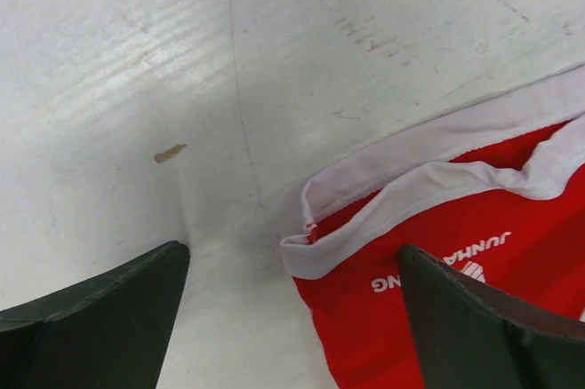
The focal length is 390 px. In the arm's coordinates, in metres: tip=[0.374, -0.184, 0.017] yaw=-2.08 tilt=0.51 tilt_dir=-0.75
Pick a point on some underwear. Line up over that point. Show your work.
Underwear: pixel (526, 186)
Going straight down, the gripper lands at: (290, 250)
Gap right in the picture: about 0.091 m
Gap up in the picture: about 0.023 m
Picture right, in the arm's axes = (cos(yaw), sin(yaw)) = (cos(-2.08), sin(-2.08)) = (-0.487, -0.873)
Picture up, in the arm's axes = (-sin(yaw), cos(yaw)) = (0.873, -0.487)
Move = gap right * picture right + gap up * picture up = 0.091 * (-0.487, -0.873) + 0.023 * (0.873, -0.487) = (-0.024, -0.091) m
Target = tip + move = (0.374, -0.184) + (-0.024, -0.091) = (0.350, -0.275) m
Length of the move = sqrt((-0.024)^2 + (-0.091)^2) = 0.094 m
Lined up to begin with (within 0.02 m)? 0.094 >= 0.02, so no
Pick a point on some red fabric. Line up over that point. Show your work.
Red fabric: pixel (550, 262)
Going straight down, the gripper lands at: (290, 250)
Gap right in the picture: about 0.114 m
Gap up in the picture: about -0.014 m
Picture right, in the arm's axes = (cos(yaw), sin(yaw)) = (cos(-2.08), sin(-2.08)) = (-0.487, -0.873)
Picture up, in the arm's axes = (-sin(yaw), cos(yaw)) = (0.873, -0.487)
Move = gap right * picture right + gap up * picture up = 0.114 * (-0.487, -0.873) + (-0.014) * (0.873, -0.487) = (-0.068, -0.093) m
Target = tip + move = (0.374, -0.184) + (-0.068, -0.093) = (0.306, -0.277) m
Length of the move = sqrt((-0.068)^2 + (-0.093)^2) = 0.115 m
Lined up to begin with (within 0.02 m)? 0.115 >= 0.02, so no
